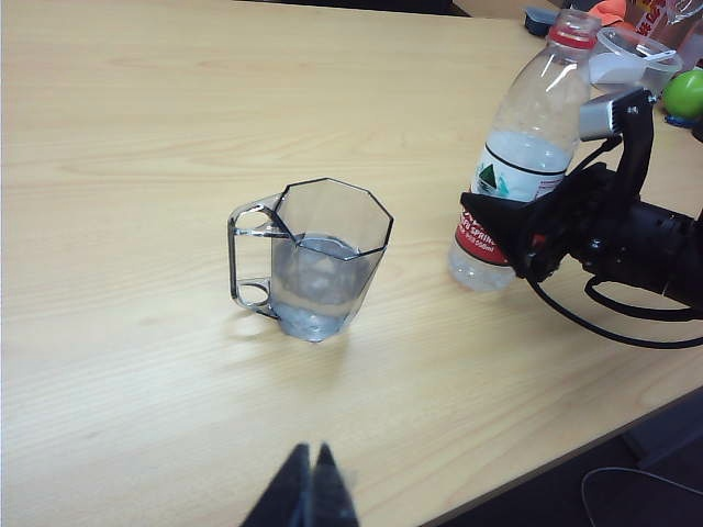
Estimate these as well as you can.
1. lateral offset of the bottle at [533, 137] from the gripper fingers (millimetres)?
right 131 millimetres
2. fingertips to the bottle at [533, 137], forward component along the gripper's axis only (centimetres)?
approx. 29.7 centimetres
